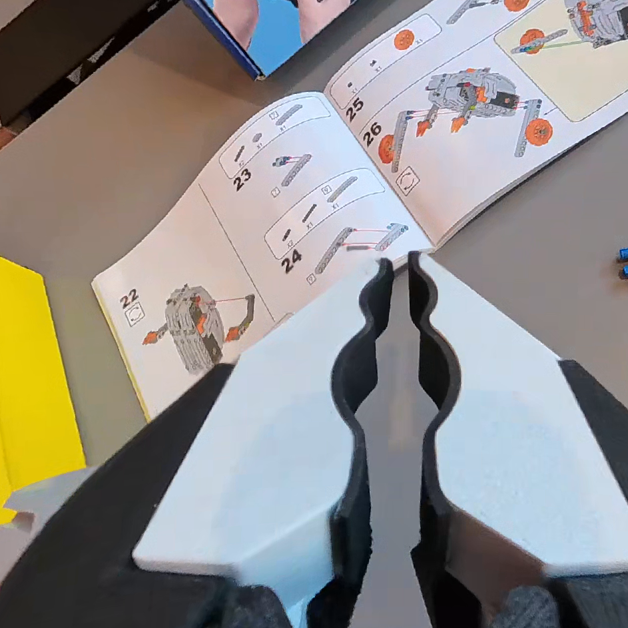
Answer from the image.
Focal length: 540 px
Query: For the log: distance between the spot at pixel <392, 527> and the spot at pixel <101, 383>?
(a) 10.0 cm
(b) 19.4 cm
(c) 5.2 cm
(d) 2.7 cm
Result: b
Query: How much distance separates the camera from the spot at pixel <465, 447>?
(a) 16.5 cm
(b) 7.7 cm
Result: b
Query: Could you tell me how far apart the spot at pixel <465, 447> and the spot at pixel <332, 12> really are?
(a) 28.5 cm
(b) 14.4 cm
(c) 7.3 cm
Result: a
